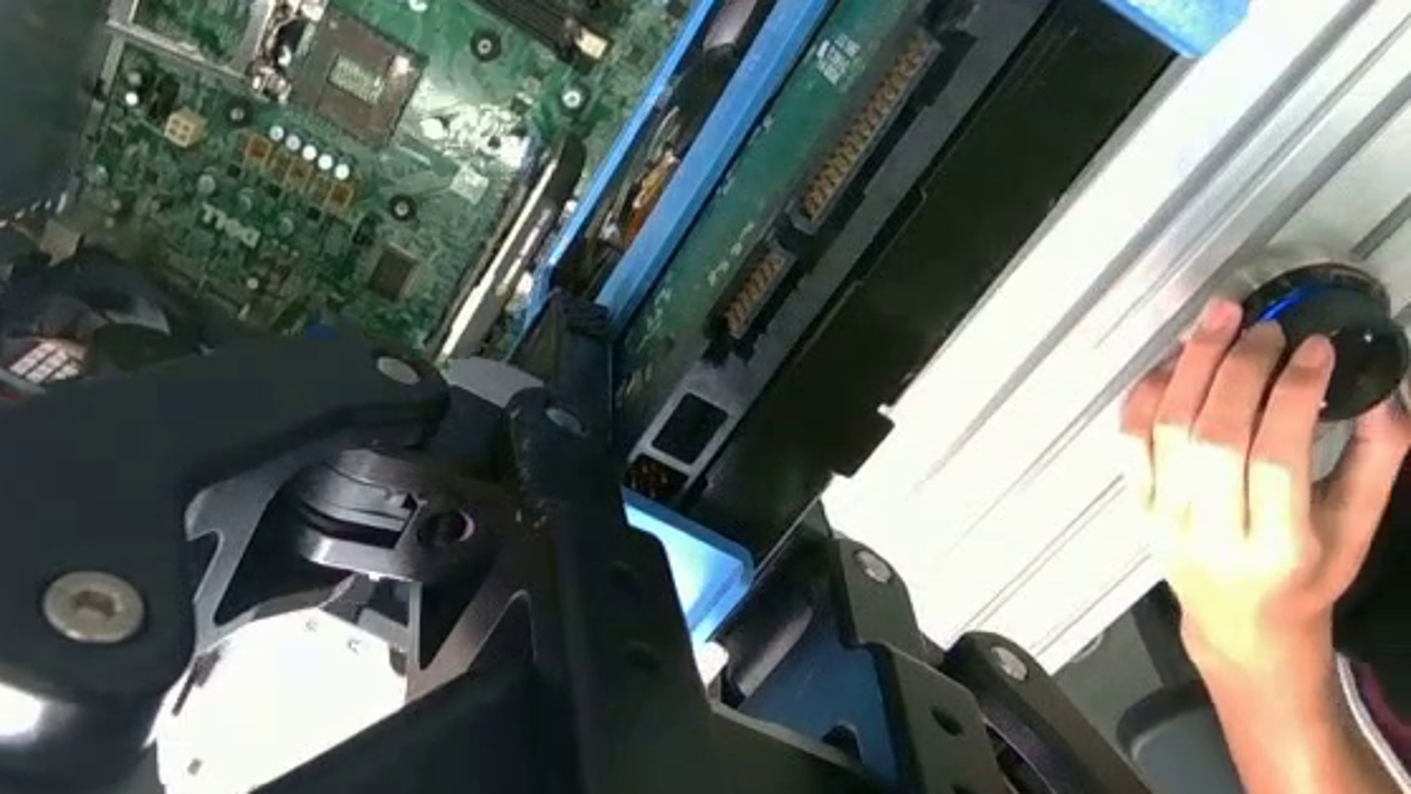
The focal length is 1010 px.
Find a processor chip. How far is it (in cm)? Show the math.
Pixel: (357, 79)
Edges: (309, 53), (406, 107)
Apparent size = √((406 − 309)² + (107 − 53)²) = 111 px
Actual size ≈ 4.2 cm
Distance from the camera = focal length × actual size ÷ apparent size = 1010 × 4.2 ÷ 111 = 38.2 cm
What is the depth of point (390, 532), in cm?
11.1
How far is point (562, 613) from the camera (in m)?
0.08
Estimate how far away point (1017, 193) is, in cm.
11.2
